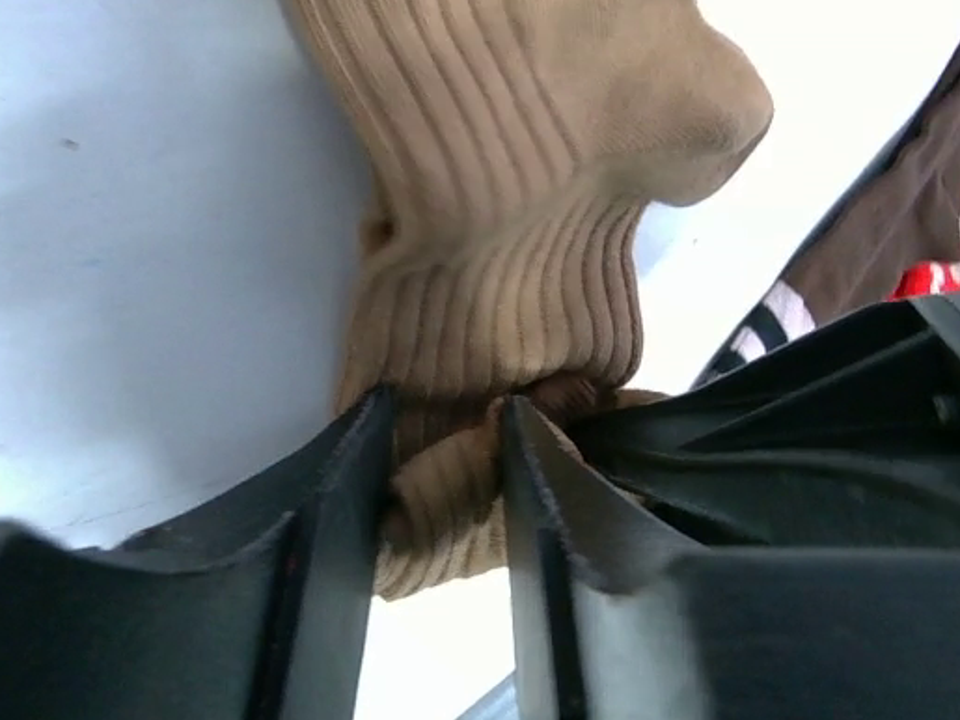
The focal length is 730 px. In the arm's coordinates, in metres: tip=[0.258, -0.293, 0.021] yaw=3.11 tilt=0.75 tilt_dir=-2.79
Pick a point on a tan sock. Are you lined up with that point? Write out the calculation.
Tan sock: pixel (522, 60)
Spot straight below the gripper: (443, 408)
Offset right in the picture ≈ 0.019 m
Offset up in the picture ≈ 0.066 m
Picture right, in the arm's axes = (cos(yaw), sin(yaw)) = (cos(3.11), sin(3.11)) = (-1.000, 0.032)
Picture up, in the arm's axes = (-sin(yaw), cos(yaw)) = (-0.032, -1.000)
Move = offset right × picture right + offset up × picture up = 0.019 × (-1.000, 0.032) + 0.066 × (-0.032, -1.000) = (-0.021, -0.065) m
Target = tip + move = (0.258, -0.293) + (-0.021, -0.065) = (0.237, -0.358) m
Length of the move = √((-0.021)² + (-0.065)²) = 0.068 m
Lined up (within 0.02 m)? 0.068 ≥ 0.02, so no
